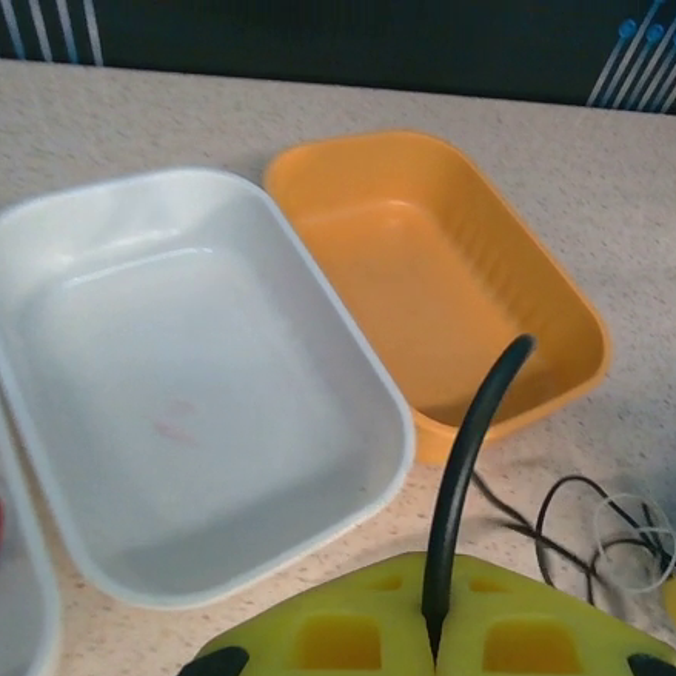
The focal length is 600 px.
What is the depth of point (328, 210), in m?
0.46
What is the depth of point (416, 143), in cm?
45.2
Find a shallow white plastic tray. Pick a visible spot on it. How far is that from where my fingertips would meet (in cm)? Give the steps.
Where the fingertips would meet: at (436, 588), depth ≈ 9.3 cm
Shallow white plastic tray: at (214, 422), depth ≈ 34.7 cm
Ahead = object depth - fingertip depth = 34.7 - 9.3 = 25.4 cm
Right of the fingertips ≈ -12.5 cm
Down from the fingertips ≈ -0.3 cm
Total distance = sqrt(ahead^2 + right^2 + down^2) = sqrt(25.4^2 + (-12.5)^2 + (-0.3)^2) = 28.3 cm
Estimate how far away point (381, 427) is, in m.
0.33
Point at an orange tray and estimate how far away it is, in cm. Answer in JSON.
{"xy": [433, 262], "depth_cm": 46.8}
